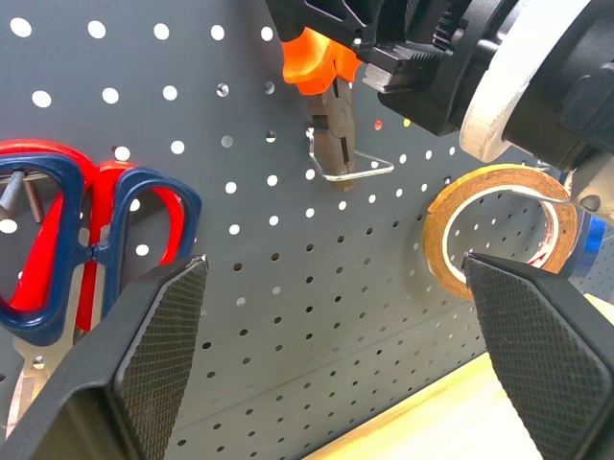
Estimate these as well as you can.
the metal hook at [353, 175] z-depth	8.1 inches
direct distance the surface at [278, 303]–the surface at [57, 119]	6.0 inches
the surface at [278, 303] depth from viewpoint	9.4 inches
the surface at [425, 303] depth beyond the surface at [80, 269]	6.4 inches
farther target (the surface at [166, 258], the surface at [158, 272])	The surface at [166, 258]
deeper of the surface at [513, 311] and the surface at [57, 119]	The surface at [57, 119]
